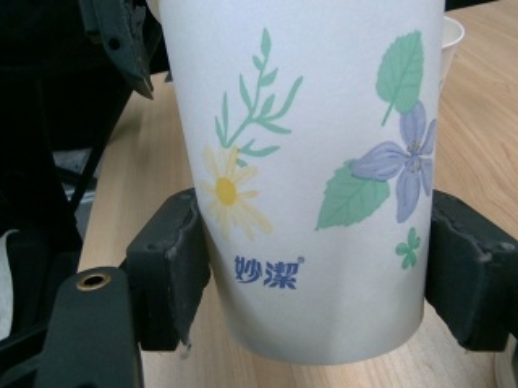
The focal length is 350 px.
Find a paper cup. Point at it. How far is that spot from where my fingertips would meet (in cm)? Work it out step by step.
Where the fingertips would meet: pixel (308, 214), depth ≈ 11.2 cm
Paper cup: pixel (306, 76), depth ≈ 5.6 cm
Forward = object depth - fingertip depth = 5.6 - 11.2 = -5.6 cm
Right of the fingertips ≈ -0.5 cm
Down from the fingertips ≈ -2.5 cm
Distance = √(forward² + right² + down²) = √((-5.6)² + (-0.5)² + (-2.5)²) = 6.2 cm
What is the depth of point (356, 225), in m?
0.06
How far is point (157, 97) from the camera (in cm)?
42.3
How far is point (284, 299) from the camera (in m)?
0.07
